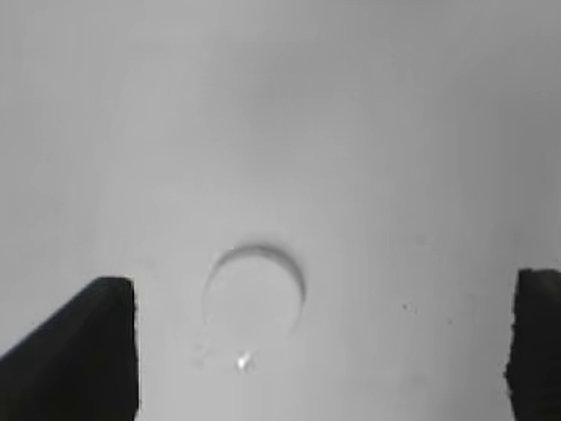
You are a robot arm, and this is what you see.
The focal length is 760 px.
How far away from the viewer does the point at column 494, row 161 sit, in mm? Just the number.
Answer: 292
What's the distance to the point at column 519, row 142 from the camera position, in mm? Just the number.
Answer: 290
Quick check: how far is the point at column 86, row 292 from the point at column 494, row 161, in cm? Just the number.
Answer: 21.2
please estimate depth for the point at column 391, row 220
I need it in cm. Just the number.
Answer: 29.7
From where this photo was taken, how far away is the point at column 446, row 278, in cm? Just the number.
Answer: 30.0
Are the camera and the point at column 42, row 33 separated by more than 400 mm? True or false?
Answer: false
